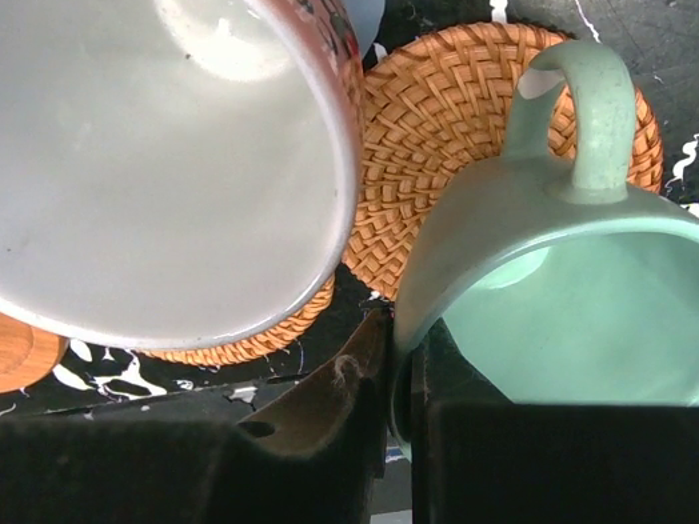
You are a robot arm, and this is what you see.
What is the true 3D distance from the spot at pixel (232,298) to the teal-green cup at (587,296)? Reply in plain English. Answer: ~0.110 m
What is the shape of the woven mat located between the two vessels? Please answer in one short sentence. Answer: The woven mat is round.
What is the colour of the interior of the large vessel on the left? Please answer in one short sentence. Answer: The interior of the vessel is white.
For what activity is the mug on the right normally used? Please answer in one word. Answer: Drinking
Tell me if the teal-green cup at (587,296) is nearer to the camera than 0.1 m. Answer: No.
